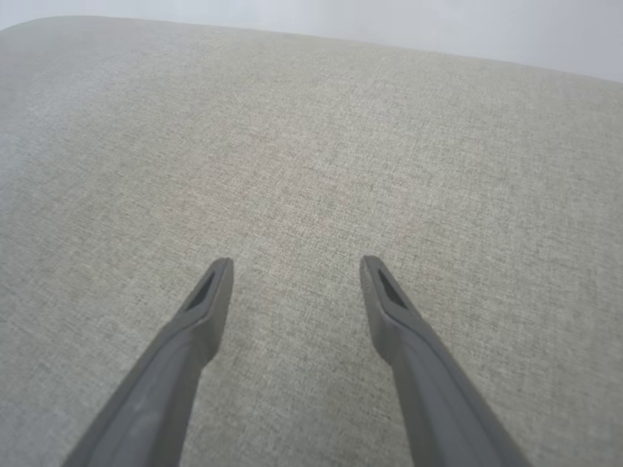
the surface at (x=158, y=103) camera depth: 20.6 cm.
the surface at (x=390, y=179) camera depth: 15.4 cm.
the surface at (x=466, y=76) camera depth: 21.9 cm.
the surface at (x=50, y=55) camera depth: 27.8 cm.
